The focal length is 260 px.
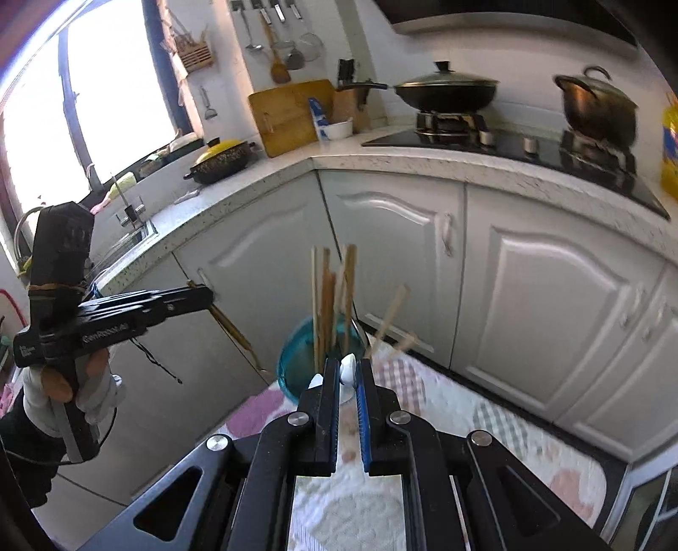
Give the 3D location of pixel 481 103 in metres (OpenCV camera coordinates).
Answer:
(0.380, -0.540, 0.483)

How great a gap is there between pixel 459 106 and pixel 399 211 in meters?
0.362

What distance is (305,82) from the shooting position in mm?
778

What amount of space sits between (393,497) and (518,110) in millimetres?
1116

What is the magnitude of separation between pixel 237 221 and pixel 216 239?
0.237 feet

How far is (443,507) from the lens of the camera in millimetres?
44

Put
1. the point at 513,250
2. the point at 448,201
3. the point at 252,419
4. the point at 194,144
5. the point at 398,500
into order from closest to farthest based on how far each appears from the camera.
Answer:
the point at 398,500
the point at 252,419
the point at 513,250
the point at 448,201
the point at 194,144

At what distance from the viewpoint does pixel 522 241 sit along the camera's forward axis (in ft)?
1.348

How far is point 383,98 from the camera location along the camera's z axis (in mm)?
910

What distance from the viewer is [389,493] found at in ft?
0.895

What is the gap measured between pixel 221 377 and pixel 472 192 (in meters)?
0.847

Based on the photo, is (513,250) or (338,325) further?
(513,250)

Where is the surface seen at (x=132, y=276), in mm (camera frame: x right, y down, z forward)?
(-469, -54, 446)

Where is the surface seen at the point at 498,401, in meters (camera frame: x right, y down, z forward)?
(0.533, 0.344, 0.729)

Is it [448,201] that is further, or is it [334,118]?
[334,118]

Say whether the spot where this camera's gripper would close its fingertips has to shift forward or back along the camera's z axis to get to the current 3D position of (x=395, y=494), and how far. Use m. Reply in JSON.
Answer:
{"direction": "forward", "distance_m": 0.140}

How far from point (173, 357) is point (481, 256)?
2.669ft

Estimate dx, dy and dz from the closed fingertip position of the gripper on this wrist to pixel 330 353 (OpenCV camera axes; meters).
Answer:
(-0.017, 0.035, 0.223)

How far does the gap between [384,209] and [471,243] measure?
241 millimetres

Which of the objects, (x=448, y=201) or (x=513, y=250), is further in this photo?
(x=448, y=201)

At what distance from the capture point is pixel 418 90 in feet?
1.649

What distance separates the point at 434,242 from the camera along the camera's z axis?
58.5 cm

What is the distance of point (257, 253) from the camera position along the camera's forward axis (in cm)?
69.6

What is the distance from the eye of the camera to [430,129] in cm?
64.2

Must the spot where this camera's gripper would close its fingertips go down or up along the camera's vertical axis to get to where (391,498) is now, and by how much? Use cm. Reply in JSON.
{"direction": "down", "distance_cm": 22.2}

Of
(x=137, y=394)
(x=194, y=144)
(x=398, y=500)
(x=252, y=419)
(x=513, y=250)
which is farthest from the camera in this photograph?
(x=194, y=144)

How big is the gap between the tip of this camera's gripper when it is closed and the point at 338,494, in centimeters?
27.5
